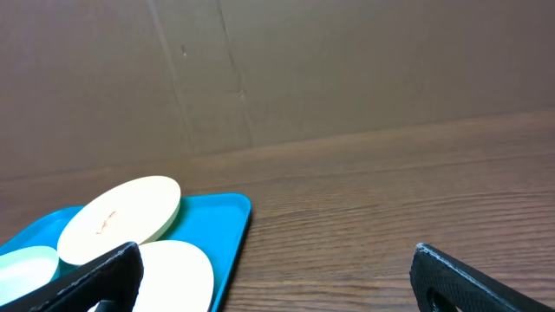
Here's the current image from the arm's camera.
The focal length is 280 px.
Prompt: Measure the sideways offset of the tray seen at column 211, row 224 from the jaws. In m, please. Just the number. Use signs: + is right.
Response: -0.096

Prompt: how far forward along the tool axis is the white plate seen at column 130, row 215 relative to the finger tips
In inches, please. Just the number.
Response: 12.2

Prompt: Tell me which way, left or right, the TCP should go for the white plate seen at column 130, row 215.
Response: left

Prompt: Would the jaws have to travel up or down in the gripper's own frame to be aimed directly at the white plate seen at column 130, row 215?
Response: down

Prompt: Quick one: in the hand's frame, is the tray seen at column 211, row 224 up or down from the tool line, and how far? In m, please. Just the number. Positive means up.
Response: -0.194

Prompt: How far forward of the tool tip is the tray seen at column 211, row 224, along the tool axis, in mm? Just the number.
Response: 263

